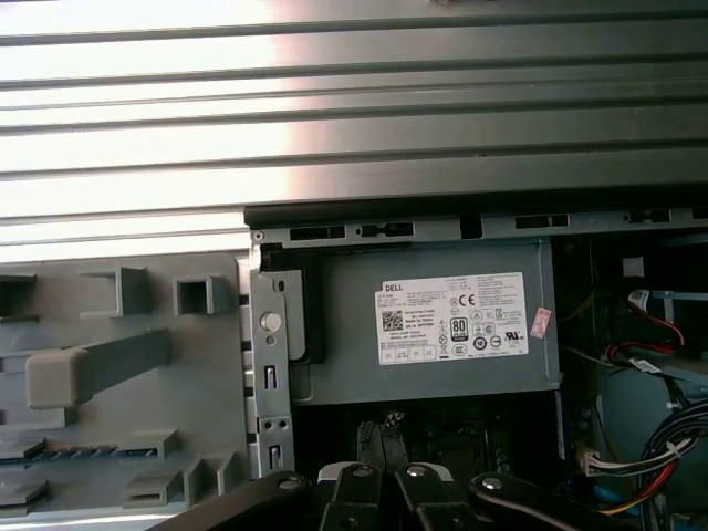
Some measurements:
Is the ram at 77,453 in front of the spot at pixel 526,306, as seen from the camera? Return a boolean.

false

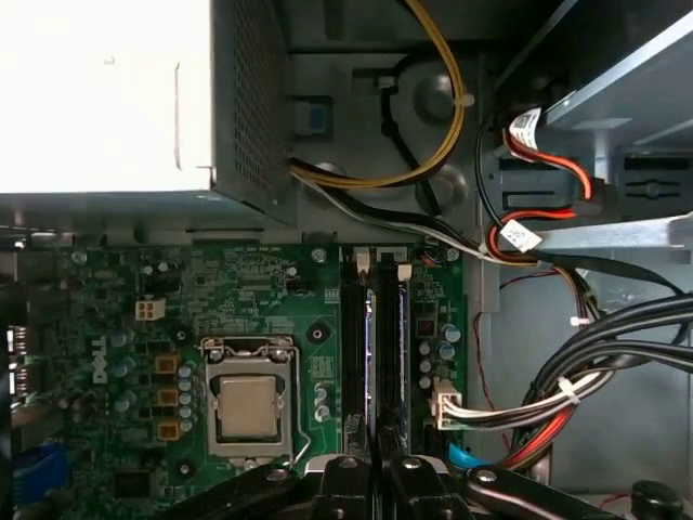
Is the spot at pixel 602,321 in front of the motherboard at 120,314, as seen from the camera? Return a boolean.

true

